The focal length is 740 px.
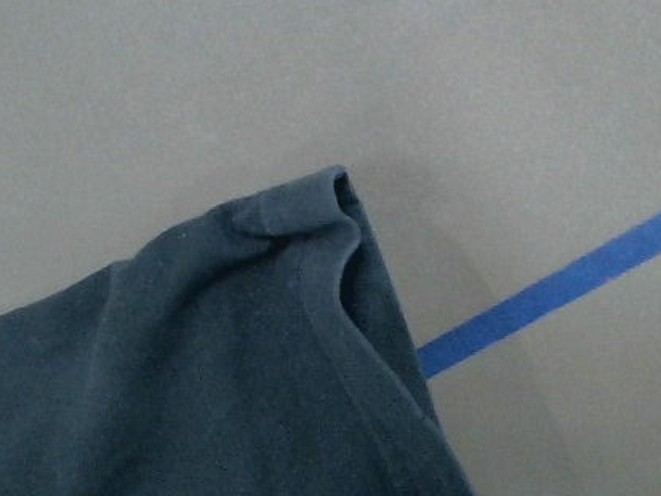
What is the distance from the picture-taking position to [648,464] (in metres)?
0.219

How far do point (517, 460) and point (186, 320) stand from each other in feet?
0.348

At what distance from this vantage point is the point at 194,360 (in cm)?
21.4

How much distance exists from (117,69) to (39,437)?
0.113m

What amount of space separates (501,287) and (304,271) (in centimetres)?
5.6

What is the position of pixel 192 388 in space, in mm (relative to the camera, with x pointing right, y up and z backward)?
(-41, -41, -216)

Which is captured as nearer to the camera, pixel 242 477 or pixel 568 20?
pixel 568 20

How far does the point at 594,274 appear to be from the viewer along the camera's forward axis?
20.9 cm

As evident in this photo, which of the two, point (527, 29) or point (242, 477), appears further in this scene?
point (242, 477)

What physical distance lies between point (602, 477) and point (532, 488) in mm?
20

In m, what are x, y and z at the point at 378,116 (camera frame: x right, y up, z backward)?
(0.013, 0.036, -0.204)

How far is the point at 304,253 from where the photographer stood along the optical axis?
0.207 metres

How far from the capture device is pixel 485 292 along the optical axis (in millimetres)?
212

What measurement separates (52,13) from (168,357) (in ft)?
0.338

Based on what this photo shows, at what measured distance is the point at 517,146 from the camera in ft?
0.666

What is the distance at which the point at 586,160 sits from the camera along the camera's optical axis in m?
0.202

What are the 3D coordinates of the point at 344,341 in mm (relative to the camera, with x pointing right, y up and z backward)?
(4, -27, -209)

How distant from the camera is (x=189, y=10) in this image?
0.202m

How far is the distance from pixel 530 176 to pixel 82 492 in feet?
0.529

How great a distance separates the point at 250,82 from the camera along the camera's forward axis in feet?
0.671
